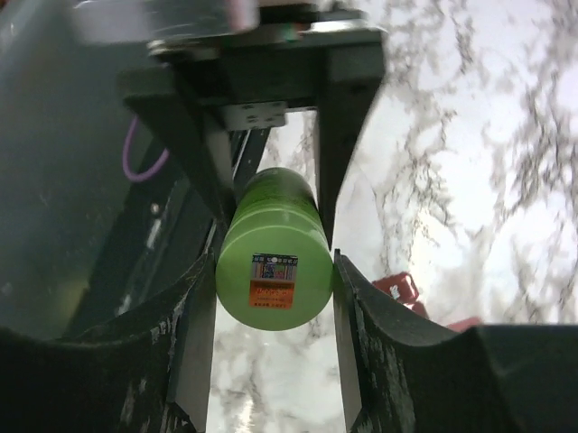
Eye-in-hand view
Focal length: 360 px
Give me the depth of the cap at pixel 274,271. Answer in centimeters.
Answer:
The depth is 14.2 centimeters.
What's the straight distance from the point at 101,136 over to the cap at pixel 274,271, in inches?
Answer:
It's about 18.3 inches.
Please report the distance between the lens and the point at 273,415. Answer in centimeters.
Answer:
It's 32.5 centimeters away.
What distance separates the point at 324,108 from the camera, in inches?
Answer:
It's 5.8 inches away.
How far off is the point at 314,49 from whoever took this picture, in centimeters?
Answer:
Somewhere near 12.4 centimeters.
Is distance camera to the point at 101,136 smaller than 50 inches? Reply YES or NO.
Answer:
YES
